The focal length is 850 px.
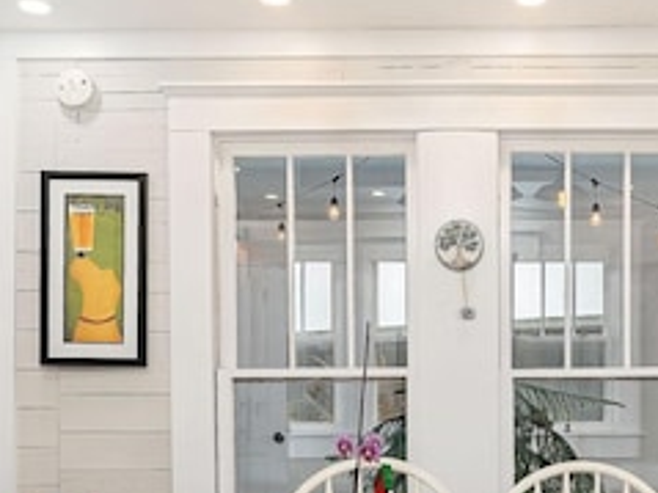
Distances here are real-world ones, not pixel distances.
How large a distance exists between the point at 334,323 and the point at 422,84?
2.88ft

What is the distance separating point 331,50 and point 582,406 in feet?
4.93

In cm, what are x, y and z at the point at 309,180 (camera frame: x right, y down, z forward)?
(-5, -22, 313)

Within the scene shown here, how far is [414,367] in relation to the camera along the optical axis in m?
2.88

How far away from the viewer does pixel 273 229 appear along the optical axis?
312 cm

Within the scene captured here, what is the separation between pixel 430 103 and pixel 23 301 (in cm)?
155

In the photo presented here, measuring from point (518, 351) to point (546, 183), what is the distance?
23.6 inches

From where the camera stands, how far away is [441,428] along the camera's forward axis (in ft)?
9.29

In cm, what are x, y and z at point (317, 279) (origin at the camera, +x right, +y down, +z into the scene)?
(-3, 13, 308)

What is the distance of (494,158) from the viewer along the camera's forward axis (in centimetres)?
292

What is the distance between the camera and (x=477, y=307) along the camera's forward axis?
2870 millimetres

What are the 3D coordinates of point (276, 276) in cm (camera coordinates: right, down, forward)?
(-17, 12, 311)

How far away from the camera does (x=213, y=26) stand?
309cm

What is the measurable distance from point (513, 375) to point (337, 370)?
62cm

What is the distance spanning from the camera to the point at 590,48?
2.91 meters

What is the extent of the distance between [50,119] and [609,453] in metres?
2.25

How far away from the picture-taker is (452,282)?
2894 mm

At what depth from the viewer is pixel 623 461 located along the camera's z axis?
2.81 meters
